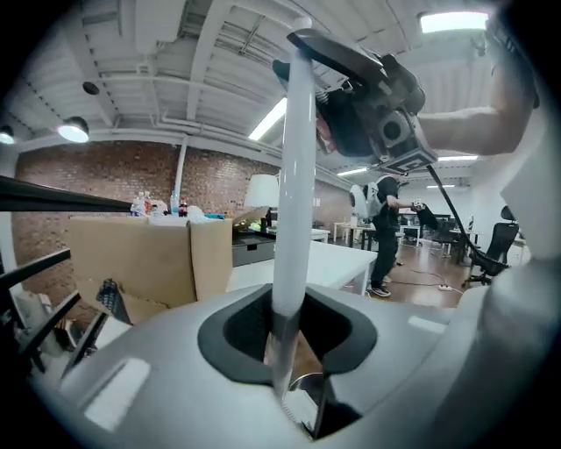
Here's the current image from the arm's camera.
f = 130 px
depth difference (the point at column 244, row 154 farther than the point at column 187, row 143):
0.93 m.
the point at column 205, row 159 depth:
2.65 m.
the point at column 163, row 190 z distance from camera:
2.17 m.
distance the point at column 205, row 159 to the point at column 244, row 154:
1.01 m.
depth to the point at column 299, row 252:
0.08 m.
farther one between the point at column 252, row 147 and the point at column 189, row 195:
The point at column 252, row 147.
